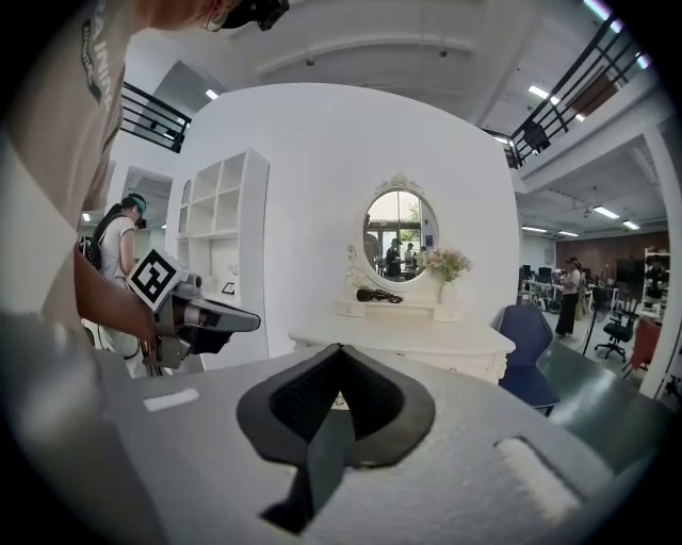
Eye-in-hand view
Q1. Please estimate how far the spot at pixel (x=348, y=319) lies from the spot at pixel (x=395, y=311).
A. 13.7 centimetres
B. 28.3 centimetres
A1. B. 28.3 centimetres

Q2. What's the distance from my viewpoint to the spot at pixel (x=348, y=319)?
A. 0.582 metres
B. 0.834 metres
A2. B. 0.834 metres

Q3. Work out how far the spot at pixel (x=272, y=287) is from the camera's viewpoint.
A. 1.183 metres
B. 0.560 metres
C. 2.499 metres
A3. A. 1.183 metres

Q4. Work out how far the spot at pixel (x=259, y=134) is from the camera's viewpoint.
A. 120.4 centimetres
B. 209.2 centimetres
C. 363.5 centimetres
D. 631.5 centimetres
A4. A. 120.4 centimetres

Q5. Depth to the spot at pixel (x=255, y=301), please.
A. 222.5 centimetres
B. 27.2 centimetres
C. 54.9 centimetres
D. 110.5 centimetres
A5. D. 110.5 centimetres

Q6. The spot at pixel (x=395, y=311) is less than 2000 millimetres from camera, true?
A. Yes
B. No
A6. A. Yes

